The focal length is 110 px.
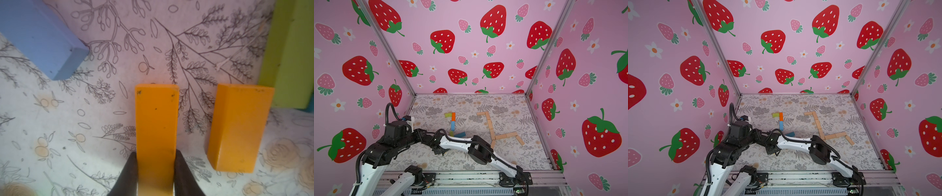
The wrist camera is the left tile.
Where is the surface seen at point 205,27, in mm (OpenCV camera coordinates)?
(35, -44, 76)

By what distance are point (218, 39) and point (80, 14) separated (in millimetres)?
99

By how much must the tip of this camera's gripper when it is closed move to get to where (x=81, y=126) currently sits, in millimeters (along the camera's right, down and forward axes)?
(-65, -26, 1)

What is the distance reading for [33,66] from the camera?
0.286 ft

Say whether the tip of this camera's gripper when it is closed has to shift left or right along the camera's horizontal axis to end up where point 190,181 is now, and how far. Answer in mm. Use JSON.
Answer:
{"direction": "right", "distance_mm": 20}

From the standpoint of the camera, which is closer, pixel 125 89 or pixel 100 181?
pixel 125 89

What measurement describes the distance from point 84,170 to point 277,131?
17.4cm

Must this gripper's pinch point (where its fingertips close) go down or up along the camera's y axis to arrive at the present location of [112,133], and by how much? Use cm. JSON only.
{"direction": "up", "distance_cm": 2.0}

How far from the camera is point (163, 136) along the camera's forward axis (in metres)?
0.078

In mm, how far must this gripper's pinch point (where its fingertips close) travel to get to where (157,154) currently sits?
18

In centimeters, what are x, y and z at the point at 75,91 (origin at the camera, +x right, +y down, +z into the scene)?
(-6.5, -0.3, 9.0)

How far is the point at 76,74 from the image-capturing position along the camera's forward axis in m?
0.087

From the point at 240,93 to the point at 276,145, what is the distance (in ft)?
0.220

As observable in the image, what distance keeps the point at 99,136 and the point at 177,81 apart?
0.080 metres

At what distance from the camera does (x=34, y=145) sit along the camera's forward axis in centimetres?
10.2

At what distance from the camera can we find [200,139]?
9.4 cm

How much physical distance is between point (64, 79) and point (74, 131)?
0.043m

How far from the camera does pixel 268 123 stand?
0.291 feet

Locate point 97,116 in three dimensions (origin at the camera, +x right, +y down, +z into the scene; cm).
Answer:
(-4.9, 1.6, 9.4)

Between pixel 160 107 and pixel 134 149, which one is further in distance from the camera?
pixel 134 149

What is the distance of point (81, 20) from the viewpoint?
7.9 centimetres

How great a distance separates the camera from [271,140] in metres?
0.092

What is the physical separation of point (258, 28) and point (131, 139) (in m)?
0.122

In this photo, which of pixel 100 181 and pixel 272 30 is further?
pixel 100 181

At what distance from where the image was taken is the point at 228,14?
0.242ft
